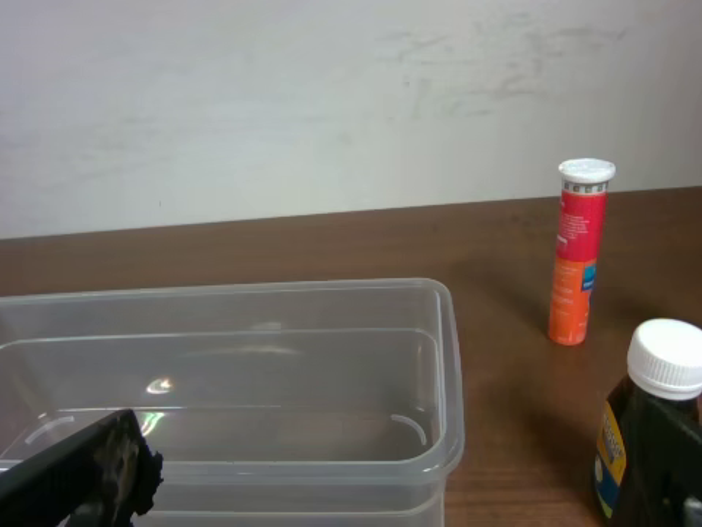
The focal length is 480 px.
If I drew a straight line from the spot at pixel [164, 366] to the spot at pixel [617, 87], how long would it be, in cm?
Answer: 54.1cm.
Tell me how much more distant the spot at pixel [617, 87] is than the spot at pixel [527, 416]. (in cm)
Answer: 21.6cm.
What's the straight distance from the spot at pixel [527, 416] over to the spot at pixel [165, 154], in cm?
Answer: 52.8cm.
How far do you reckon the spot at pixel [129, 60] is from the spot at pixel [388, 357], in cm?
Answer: 48.6cm.
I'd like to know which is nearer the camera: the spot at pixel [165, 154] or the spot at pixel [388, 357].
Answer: The spot at pixel [388, 357].
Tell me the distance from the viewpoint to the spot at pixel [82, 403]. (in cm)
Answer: 35.8cm.
